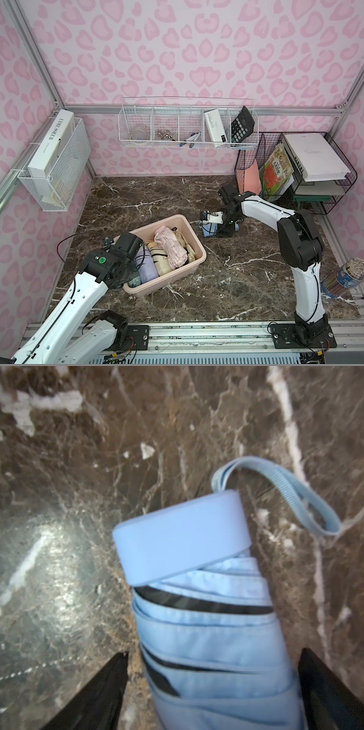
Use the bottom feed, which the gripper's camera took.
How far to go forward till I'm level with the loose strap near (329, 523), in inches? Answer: About 1.6 inches
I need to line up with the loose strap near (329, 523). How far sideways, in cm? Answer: 6.1 centimeters to the right
